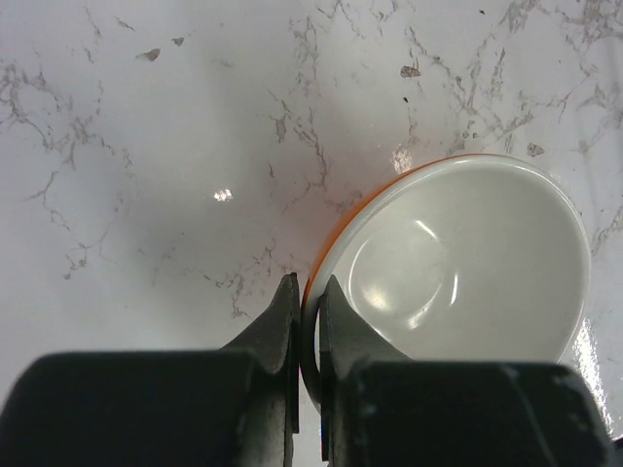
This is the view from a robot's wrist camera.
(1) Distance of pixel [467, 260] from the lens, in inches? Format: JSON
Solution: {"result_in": 6.7}
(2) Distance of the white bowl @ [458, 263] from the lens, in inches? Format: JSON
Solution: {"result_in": 6.8}
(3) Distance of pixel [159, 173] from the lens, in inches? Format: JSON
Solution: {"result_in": 7.3}
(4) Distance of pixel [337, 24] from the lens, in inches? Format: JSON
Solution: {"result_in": 7.3}
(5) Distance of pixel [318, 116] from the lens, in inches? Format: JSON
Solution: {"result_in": 7.6}
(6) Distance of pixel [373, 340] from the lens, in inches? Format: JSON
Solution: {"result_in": 3.3}
